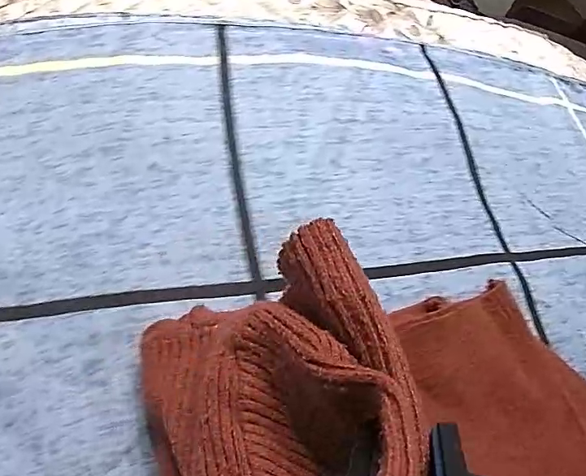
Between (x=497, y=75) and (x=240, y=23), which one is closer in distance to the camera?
(x=240, y=23)

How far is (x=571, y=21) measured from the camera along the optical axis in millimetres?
2444

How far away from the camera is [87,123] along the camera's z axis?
0.854ft

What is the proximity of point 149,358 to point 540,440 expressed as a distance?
0.197m

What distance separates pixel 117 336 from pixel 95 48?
0.608 feet

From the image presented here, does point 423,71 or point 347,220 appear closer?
point 347,220

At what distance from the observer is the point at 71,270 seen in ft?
0.721

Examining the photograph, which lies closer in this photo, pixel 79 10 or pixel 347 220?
pixel 347 220

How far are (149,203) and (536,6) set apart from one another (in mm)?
2850

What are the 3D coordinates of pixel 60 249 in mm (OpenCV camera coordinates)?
(-113, 2, 223)

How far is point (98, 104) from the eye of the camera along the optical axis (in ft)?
0.879

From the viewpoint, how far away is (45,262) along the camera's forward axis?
21.8 cm

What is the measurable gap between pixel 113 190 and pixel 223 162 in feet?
0.203

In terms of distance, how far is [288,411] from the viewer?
0.429 ft

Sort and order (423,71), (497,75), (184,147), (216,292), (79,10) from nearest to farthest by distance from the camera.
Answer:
(216,292) < (184,147) < (79,10) < (423,71) < (497,75)

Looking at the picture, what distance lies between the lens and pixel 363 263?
262 mm

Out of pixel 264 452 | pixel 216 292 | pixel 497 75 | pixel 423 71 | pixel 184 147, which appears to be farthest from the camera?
pixel 497 75

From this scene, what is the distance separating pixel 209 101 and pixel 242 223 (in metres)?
0.084

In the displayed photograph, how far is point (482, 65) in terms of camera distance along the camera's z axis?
39.3 centimetres

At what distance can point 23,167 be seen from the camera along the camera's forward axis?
239 millimetres

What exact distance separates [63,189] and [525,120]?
341 millimetres

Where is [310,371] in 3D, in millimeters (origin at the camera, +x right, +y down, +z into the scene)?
(4, 34, 124)

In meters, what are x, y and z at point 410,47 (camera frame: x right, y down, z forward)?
(0.086, -0.153, 0.369)
